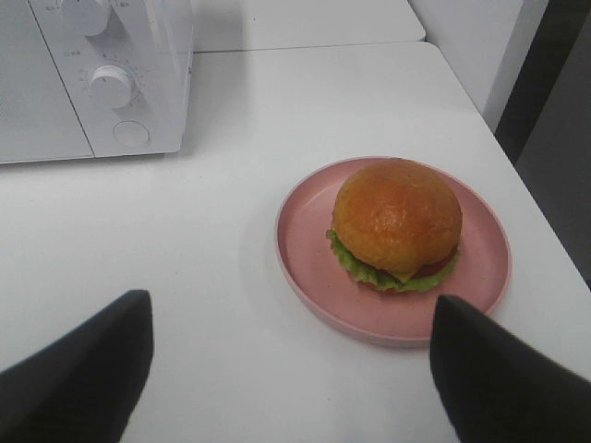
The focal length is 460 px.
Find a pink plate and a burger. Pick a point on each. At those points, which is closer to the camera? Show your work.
Pink plate: pixel (309, 263), depth ≈ 40.5 cm
Burger: pixel (397, 222), depth ≈ 32.0 cm
Compare the depths: 32.0 < 40.5
Closer: burger
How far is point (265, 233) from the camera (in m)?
0.452
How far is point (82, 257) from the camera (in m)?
0.441
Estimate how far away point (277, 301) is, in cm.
39.9
